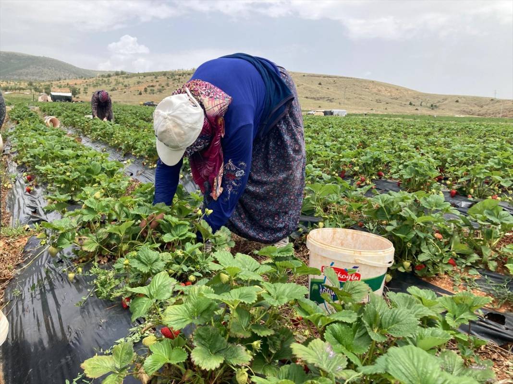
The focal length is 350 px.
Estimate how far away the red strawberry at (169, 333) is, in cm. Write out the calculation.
Opposite edges: (160, 330), (178, 335)
Actual span ≈ 7.8 cm
Apparent span = √((178 - 160)² + (335 - 330)²) = 19 px
Depth = focal length × actual span / apparent span = 350 × 7.8 / 19 = 143.7 cm
